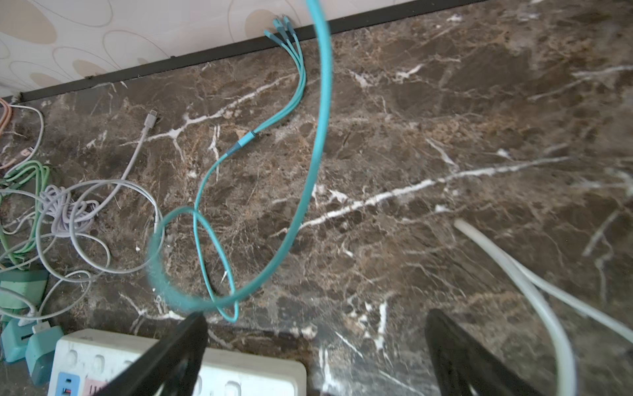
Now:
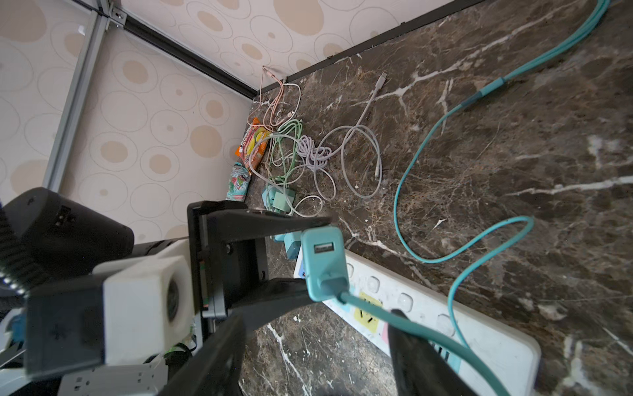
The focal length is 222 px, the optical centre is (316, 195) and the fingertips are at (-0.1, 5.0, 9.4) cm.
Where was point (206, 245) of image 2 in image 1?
out of view
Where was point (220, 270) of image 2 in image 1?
out of view
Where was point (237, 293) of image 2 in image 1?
out of view
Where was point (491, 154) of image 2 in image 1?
[256, 200]
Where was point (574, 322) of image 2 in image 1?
[321, 335]
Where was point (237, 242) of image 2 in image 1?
out of view
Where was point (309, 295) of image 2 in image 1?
out of view
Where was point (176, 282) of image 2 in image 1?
out of view
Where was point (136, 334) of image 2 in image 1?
out of view
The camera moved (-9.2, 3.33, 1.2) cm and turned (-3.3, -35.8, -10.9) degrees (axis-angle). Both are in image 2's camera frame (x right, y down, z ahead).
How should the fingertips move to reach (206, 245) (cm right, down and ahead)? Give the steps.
In image 1: out of view, so can't triangulate
Estimated depth ≈ 16.1 cm
Right of the camera ≈ -8.0 cm
Down from the camera ≈ 3.4 cm
From the fingertips = (right, down, depth) - fingertips = (-8.0, 3.4, 16.1) - (-0.1, 5.0, 9.4) = (-7.9, -1.6, 6.7) cm
Between the fingers? no
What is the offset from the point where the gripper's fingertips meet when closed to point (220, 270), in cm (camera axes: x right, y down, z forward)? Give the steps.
In image 1: out of view, so can't triangulate
Estimated depth ≈ 15.4 cm
Right of the camera ≈ -6.7 cm
Down from the camera ≈ 4.9 cm
From the fingertips = (right, down, depth) - fingertips = (-6.7, 4.9, 15.4) - (-0.1, 5.0, 9.4) = (-6.6, -0.1, 6.0) cm
Between the fingers? no
